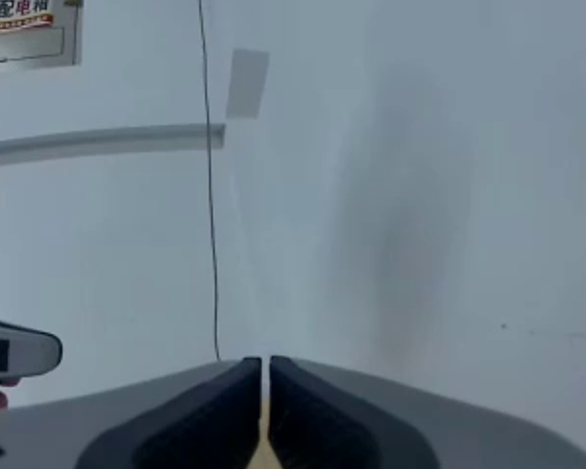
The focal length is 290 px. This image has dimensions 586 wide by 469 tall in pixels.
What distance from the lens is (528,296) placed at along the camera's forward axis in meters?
0.32

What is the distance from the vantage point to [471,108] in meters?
0.34

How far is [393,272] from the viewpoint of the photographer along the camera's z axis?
1.669 ft

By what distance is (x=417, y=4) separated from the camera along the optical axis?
35.2 cm

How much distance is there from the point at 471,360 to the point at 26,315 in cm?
94.0

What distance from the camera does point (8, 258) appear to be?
21.34 inches

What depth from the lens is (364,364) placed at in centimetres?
60.9

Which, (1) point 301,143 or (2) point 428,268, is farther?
(1) point 301,143

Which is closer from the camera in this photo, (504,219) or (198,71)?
(504,219)

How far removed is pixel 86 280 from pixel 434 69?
2.783 ft

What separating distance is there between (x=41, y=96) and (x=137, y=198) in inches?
14.32

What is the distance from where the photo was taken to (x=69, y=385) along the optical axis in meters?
0.61

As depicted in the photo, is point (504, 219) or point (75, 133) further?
point (75, 133)

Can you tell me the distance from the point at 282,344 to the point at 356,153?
0.60 metres

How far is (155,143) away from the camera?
2.356 feet

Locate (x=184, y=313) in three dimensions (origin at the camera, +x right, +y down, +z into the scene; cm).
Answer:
(-29.3, 22.1, 76.5)

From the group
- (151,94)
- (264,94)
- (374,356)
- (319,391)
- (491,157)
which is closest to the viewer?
(319,391)

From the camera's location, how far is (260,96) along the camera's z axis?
783 mm

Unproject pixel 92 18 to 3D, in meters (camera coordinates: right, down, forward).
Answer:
(-0.543, -0.595, 0.583)

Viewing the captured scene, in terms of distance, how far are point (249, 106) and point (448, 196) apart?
1.981ft

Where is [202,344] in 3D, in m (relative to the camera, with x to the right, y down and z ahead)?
(-0.252, 0.316, 0.789)

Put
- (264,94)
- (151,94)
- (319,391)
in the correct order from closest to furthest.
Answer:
(319,391) → (151,94) → (264,94)

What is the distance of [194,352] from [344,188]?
0.60 meters
